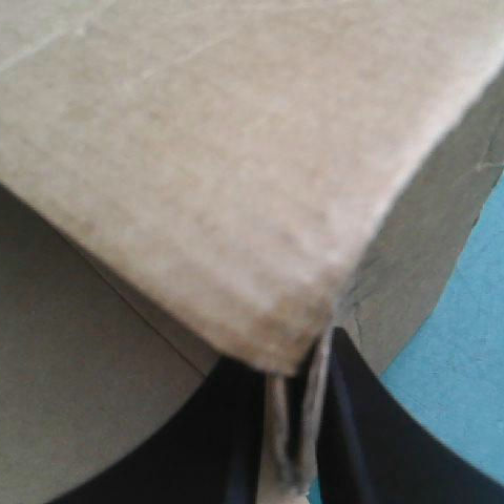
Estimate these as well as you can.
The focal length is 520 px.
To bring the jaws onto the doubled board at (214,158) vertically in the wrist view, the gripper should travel 5 cm up.
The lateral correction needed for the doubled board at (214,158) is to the left.
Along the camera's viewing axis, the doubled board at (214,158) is 10 cm out.
